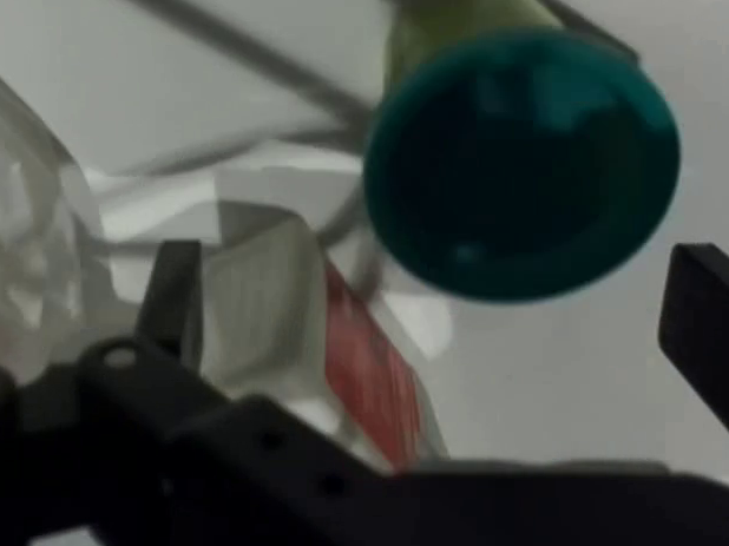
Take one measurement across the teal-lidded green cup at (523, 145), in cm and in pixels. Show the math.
Real span ≈ 4.9 cm
Opposite edges: (376, 116), (677, 176)
Span in the image = √((677 - 376)² + (176 - 116)²) = 307 px
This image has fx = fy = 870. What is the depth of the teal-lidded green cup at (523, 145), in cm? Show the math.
Distance from the camera = focal length × real span / span in the image = 870 × 4.9 / 307 = 13.9 cm
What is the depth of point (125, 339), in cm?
11.7
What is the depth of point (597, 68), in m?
0.130
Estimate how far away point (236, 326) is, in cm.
18.2
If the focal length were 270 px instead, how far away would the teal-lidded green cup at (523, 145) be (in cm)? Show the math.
Distance from the camera = focal length × real span / span in the image = 270 × 4.9 / 307 = 4.3 cm
